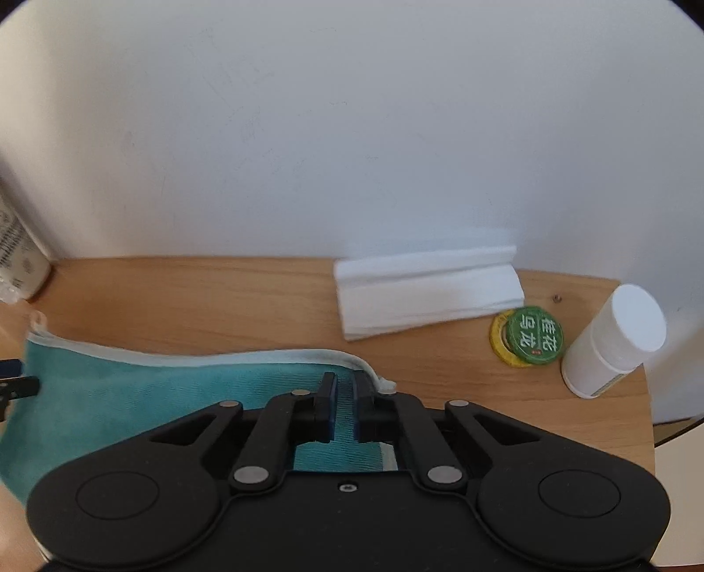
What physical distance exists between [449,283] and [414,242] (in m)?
0.036

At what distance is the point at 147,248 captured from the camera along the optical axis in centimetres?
23.8

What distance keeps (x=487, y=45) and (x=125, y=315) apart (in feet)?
0.926

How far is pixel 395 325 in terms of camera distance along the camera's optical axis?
0.574 feet

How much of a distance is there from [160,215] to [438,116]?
199 mm

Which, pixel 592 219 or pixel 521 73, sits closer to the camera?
pixel 521 73

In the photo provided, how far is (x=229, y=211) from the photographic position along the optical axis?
0.646 feet

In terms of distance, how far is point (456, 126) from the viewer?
0.125 meters

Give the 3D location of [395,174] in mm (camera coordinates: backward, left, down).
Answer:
(-159, -22, -66)

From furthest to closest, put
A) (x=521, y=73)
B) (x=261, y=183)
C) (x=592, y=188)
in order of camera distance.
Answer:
(x=261, y=183) → (x=592, y=188) → (x=521, y=73)

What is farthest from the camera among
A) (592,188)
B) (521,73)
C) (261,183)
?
(261,183)

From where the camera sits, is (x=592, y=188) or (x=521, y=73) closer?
(x=521, y=73)

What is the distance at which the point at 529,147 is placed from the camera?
12.2 cm

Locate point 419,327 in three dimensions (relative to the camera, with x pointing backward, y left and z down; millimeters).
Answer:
(-175, -37, 14)

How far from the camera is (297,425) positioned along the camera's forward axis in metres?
0.088

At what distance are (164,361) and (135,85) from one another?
17.1 centimetres

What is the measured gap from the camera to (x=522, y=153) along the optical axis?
125 millimetres

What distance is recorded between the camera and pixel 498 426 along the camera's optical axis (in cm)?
7.6

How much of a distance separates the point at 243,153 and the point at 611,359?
210 millimetres

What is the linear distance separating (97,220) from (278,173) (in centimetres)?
19.0

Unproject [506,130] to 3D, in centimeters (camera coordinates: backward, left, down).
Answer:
(-11.8, -6.8, -7.6)

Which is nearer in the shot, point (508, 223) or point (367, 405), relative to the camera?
point (367, 405)

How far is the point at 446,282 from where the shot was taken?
175 millimetres
